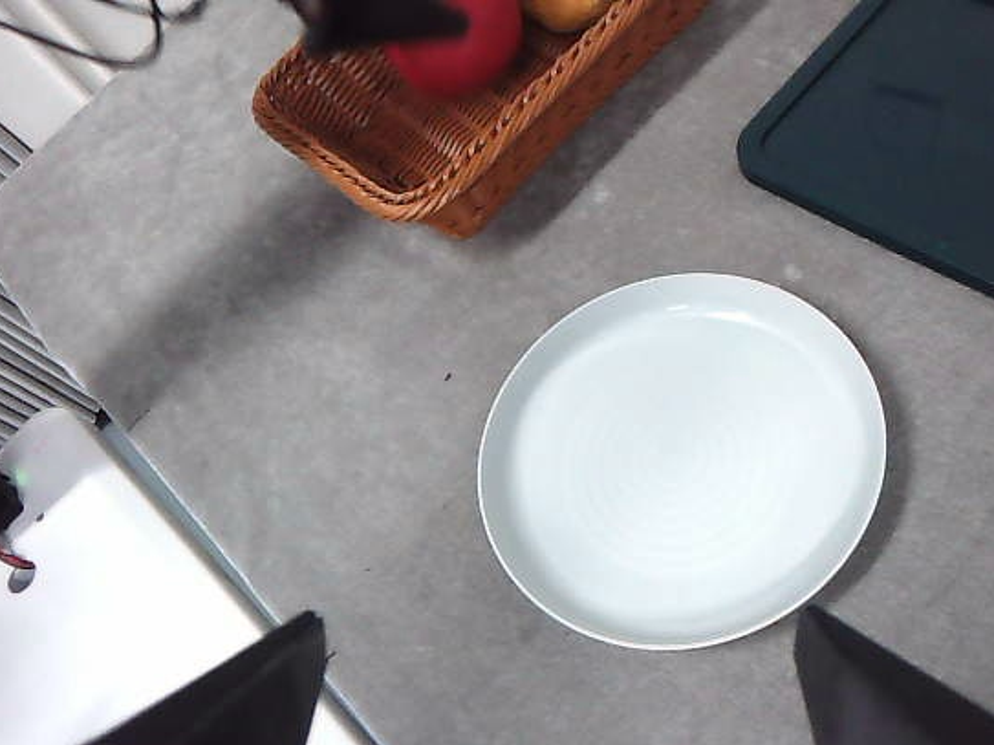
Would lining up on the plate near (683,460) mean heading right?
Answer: yes
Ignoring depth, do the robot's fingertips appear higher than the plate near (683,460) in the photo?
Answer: no
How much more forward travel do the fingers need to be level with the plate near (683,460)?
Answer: 25.0 cm
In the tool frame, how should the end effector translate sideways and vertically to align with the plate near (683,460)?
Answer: right by 5.7 cm; down by 7.7 cm
